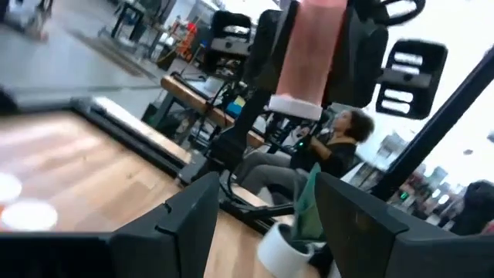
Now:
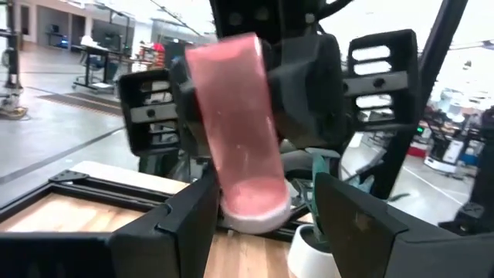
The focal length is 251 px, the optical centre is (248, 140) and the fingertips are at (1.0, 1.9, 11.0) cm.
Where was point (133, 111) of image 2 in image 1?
[214, 40]
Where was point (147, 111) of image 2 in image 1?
[226, 43]
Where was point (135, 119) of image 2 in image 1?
[214, 46]
